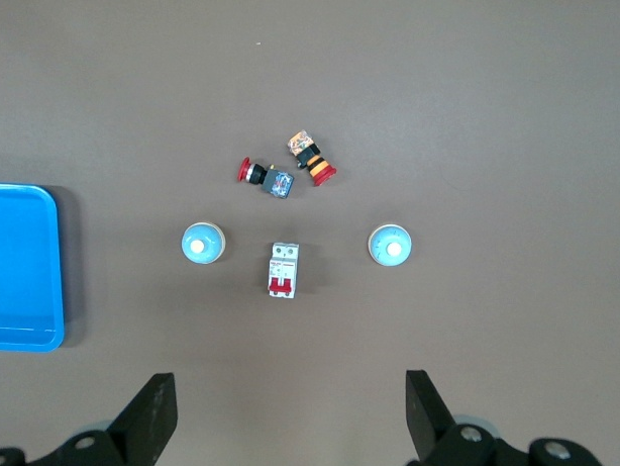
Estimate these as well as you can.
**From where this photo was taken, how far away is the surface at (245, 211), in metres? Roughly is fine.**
0.60 m.

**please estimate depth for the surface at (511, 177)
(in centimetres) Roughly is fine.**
I'd say 58 cm.

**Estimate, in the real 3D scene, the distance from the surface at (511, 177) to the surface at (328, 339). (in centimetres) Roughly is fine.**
approx 37 cm

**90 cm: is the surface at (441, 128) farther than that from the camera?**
nope

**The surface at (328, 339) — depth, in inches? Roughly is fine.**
The surface at (328, 339) sits about 25 in away.

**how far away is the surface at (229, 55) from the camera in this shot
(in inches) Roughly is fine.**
I'd say 22 in.

